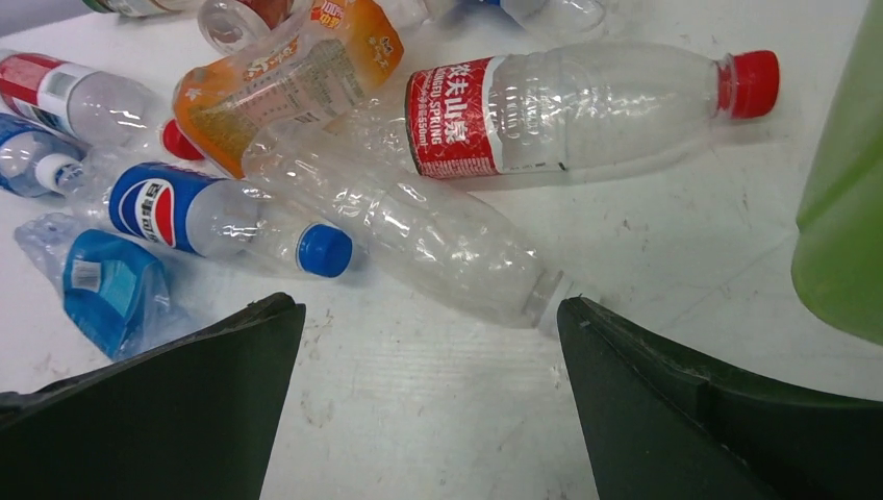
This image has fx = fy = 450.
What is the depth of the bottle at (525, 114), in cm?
22.9
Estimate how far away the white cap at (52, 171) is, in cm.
35.5
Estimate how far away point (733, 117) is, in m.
0.225
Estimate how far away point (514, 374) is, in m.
0.246
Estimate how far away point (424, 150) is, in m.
0.256
